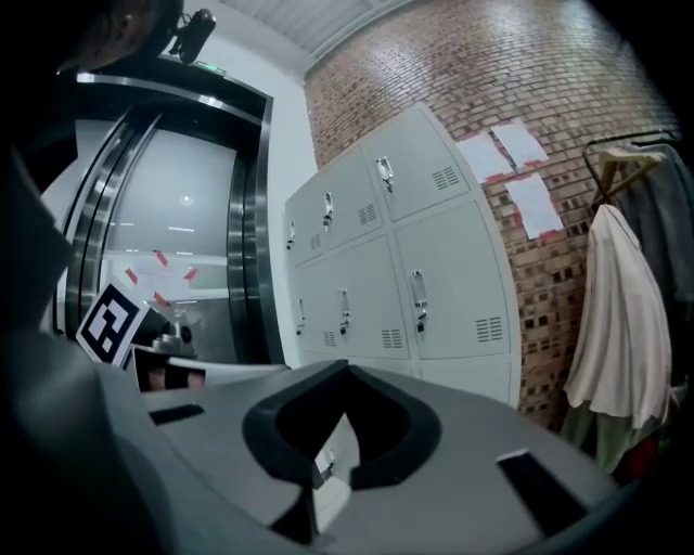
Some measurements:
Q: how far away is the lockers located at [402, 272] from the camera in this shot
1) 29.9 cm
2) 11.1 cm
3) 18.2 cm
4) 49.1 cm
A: 4) 49.1 cm
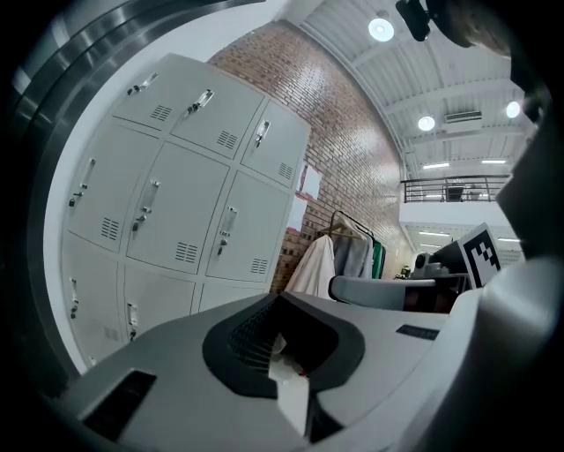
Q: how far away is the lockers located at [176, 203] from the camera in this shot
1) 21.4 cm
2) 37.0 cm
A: 2) 37.0 cm
